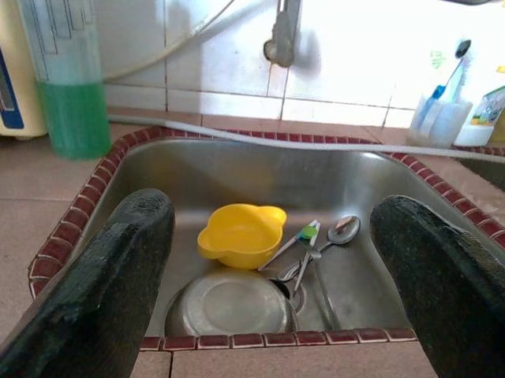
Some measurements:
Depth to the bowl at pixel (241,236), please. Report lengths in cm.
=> 42.9 cm
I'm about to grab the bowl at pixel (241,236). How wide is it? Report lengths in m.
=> 0.103 m
